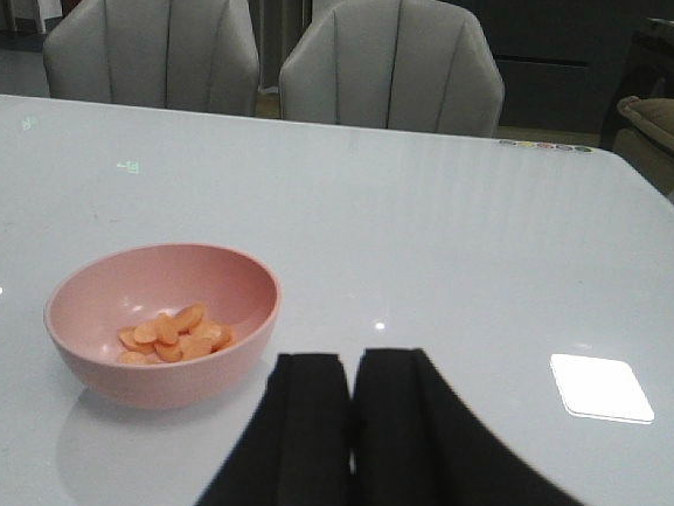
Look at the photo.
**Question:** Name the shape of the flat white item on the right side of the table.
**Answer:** It is a square with slightly rounded corners.

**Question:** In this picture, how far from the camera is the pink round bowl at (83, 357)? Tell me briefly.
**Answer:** 30.2 cm or so.

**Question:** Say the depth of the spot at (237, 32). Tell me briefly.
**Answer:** It's about 127.0 cm away.

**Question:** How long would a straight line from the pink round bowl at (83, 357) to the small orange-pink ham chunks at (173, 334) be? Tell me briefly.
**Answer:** Close to 9.6 cm.

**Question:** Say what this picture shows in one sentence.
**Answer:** A pink bowl holding small orange pieces sits on a glossy white table, with dark gripper fingers reaching in from the bottom edge.

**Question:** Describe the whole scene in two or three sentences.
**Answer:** A shiny white table fills most of the view, with a pink bowl of small orange pieces on the left and a flat white square on the right. Two grey upholstered chairs stand behind the table. The dark fingers of a gripper come in from the bottom of the picture.

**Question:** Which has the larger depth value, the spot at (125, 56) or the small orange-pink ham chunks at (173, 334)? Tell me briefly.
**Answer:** The spot at (125, 56) is the more distant one.

